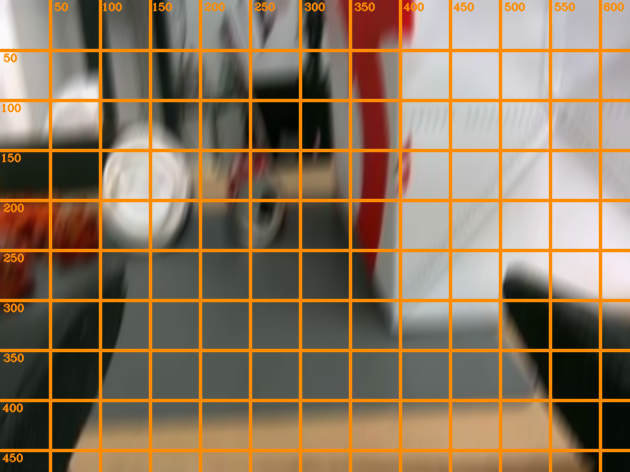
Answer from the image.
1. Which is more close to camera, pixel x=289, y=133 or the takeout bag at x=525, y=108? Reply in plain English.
Checking pixel x=289, y=133 against the takeout bag at x=525, y=108, the one with less depth is the takeout bag at x=525, y=108.
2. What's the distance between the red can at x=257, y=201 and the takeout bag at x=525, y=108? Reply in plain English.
The estimated distance from the takeout bag at x=525, y=108 to the red can at x=257, y=201 is 26.1 cm.
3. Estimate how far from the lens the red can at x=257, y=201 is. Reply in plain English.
From the lens, the red can at x=257, y=201 is about 46.0 cm away.
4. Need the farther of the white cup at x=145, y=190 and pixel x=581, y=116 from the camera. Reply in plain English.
When the white cup at x=145, y=190 and pixel x=581, y=116 are compared by camera distance, the farther is the white cup at x=145, y=190.
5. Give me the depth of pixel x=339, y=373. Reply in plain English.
From where the picture was taken, pixel x=339, y=373 is about 24.8 cm away.
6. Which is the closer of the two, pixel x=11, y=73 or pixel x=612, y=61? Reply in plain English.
In the depth comparison of pixel x=11, y=73 and pixel x=612, y=61, the closer one is pixel x=612, y=61.
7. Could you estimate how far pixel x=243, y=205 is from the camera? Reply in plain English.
From the look of it, pixel x=243, y=205 is 45.9 cm from the camera.
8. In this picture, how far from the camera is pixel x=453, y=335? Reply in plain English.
In this image, the depth of pixel x=453, y=335 is roughly 27.3 cm.
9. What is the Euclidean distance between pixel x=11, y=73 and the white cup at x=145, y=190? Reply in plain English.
A string stretched from pixel x=11, y=73 to the white cup at x=145, y=190 would measure 52.3 cm.
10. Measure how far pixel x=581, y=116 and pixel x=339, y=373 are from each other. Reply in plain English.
Measured in 3D, the distance from pixel x=581, y=116 to pixel x=339, y=373 is 17.7 cm.
